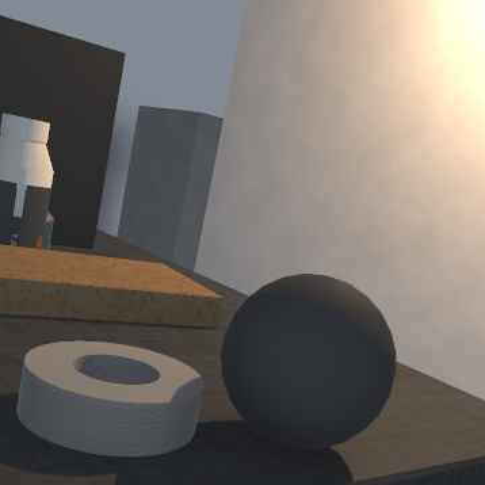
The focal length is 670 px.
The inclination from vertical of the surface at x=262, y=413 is 29°.
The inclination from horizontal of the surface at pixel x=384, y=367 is 77°.
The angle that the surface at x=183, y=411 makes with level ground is 90°.
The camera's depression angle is 6°.
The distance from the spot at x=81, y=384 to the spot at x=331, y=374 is 8.3 cm.
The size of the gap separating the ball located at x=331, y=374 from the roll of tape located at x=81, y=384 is 0.7 cm.
